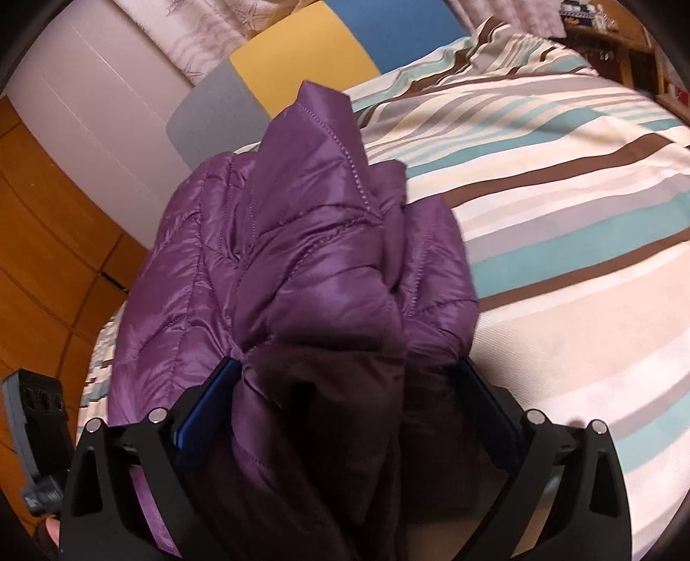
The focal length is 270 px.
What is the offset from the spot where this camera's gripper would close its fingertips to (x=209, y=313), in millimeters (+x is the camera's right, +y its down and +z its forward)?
(-83, -22, 17)

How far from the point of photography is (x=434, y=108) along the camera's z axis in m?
0.217

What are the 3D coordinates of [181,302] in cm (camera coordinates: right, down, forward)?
(-11.0, 0.8, 15.5)

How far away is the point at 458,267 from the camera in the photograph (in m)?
0.123

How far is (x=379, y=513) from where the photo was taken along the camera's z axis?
71 millimetres

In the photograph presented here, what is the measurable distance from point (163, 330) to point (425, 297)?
0.166 metres

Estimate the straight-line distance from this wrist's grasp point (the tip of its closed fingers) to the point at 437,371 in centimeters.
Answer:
4.7

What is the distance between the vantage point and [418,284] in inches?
4.84

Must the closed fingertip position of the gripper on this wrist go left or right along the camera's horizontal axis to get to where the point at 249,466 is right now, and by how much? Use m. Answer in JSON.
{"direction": "left", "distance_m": 0.034}

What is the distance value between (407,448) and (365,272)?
0.071m

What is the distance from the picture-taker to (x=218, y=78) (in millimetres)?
631

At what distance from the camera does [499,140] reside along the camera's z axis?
17.5cm

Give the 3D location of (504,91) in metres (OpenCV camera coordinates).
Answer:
(0.172, -0.213, 0.185)

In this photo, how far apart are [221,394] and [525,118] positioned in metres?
0.293

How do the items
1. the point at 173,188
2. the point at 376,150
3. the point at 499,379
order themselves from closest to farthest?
the point at 499,379, the point at 376,150, the point at 173,188

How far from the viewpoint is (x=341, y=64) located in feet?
2.032

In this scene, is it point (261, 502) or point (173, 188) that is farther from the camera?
point (173, 188)

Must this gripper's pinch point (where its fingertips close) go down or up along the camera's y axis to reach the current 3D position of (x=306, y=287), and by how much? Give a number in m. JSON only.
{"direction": "up", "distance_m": 0.037}

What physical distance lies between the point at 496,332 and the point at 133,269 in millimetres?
1894

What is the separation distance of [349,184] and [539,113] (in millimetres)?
210

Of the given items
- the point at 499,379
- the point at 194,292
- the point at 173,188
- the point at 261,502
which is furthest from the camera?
the point at 173,188

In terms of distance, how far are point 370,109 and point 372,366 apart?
328 mm

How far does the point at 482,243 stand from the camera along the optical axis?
0.448 ft

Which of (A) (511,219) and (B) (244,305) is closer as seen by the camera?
(B) (244,305)

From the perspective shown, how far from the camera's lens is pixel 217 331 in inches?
5.49

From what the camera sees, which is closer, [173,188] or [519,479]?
[519,479]

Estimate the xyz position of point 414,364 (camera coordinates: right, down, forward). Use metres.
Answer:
(0.028, 0.031, 0.103)
